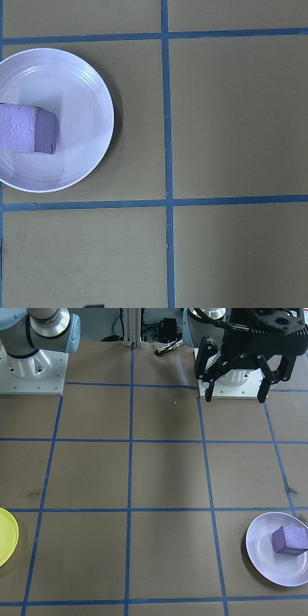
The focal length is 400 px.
**Calculate the distance from the purple block seen at column 22, row 127 to the lavender plate seen at column 83, row 106. I need it in metres.**
0.094m

**Need depth of the lavender plate seen at column 83, row 106 from the camera. I need it in metres.**
0.586m

**Can you estimate how far the spot at column 161, row 267 is from the spot at column 29, row 237? I need it in metres.**
0.189m

**The purple block seen at column 22, row 127 is how far from the camera? I need it in metres.**
0.528m

**how far is the spot at column 46, row 11 from the spot at column 220, row 175 in real life
I need it in metres.**
0.346m

**How far is the spot at column 29, row 237 from where the picture was taken? I need it in metres.**
0.583m

